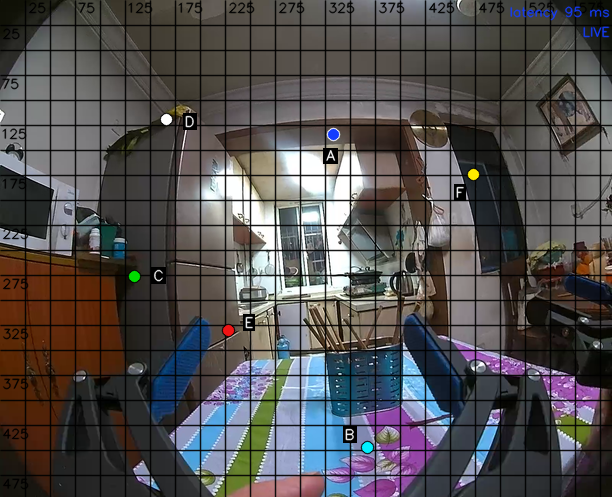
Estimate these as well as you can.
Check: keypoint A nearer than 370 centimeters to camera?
yes

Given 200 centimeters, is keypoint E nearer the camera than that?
yes

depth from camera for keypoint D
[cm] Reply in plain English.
83.2 centimeters or so.

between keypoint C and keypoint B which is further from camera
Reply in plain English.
Keypoint C, I'd say.

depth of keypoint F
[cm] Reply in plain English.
Roughly 155.0 centimeters from the viewpoint.

